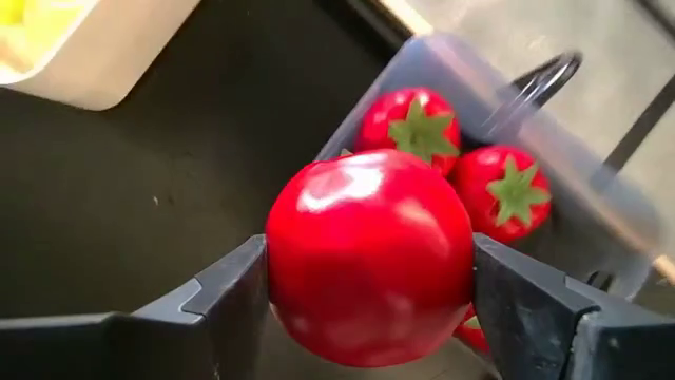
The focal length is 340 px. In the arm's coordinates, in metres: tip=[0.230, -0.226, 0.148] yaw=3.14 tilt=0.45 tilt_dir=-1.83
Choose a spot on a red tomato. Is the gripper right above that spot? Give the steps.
Red tomato: at (368, 253)
Going straight down, the gripper lands at: (377, 248)
Error right in the picture ≈ -0.007 m
Error up in the picture ≈ 0.001 m
Picture right, in the arm's axes = (cos(yaw), sin(yaw)) = (cos(3.14), sin(3.14)) = (-1.000, 0.002)
Picture up, in the arm's axes = (-sin(yaw), cos(yaw)) = (-0.002, -1.000)
Move = error right × picture right + error up × picture up = -0.007 × (-1.000, 0.002) + 0.001 × (-0.002, -1.000) = (0.007, -0.001) m
Goal = tip + move = (0.230, -0.226) + (0.007, -0.001) = (0.237, -0.227) m
Distance to move = √(0.007² + (-0.001)²) = 0.007 m
Lined up (within 0.02 m)? 0.007 < 0.02, so yes
